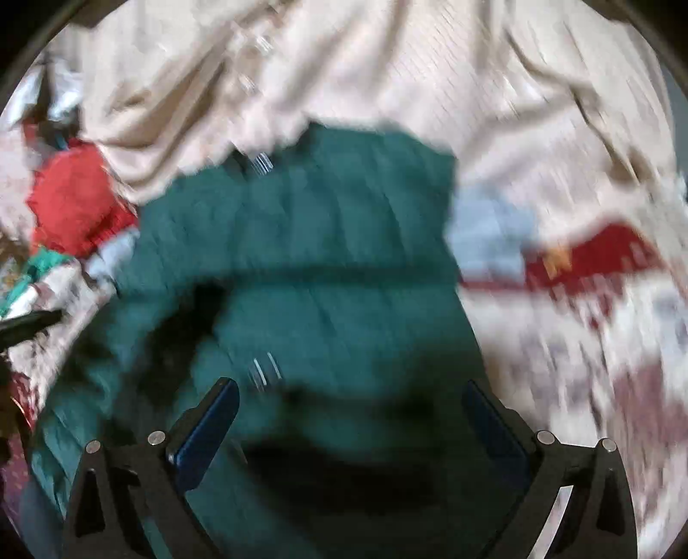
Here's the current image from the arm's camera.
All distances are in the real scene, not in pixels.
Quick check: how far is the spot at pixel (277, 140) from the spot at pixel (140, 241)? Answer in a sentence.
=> The segment joining the spot at pixel (277, 140) and the spot at pixel (140, 241) has a length of 10.3 inches.
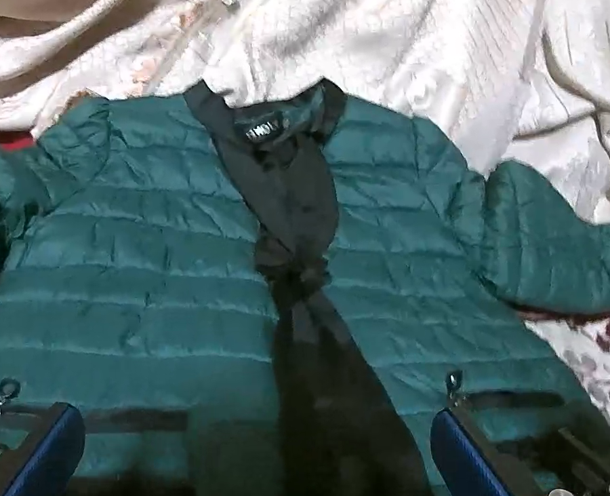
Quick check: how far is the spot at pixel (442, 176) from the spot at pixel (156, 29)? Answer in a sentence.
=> The segment joining the spot at pixel (442, 176) and the spot at pixel (156, 29) has a length of 14.5 inches.
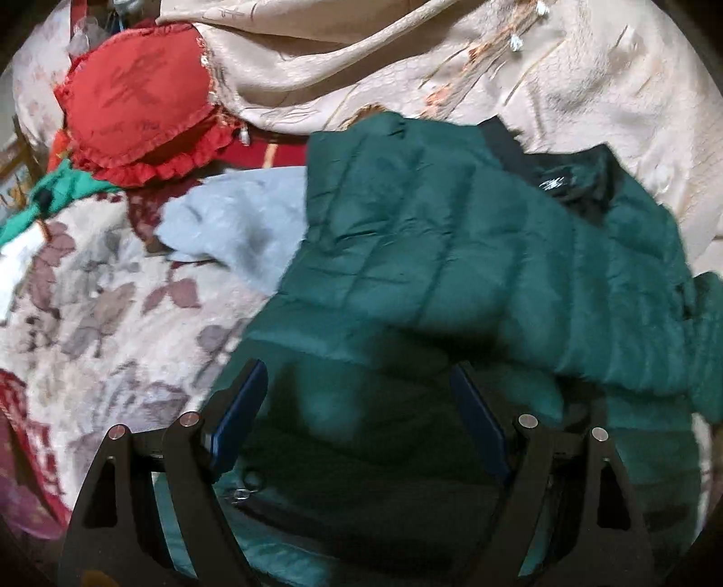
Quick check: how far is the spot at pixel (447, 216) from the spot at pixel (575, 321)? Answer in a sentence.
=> The segment joining the spot at pixel (447, 216) and the spot at pixel (575, 321) has a length of 4.8 inches.
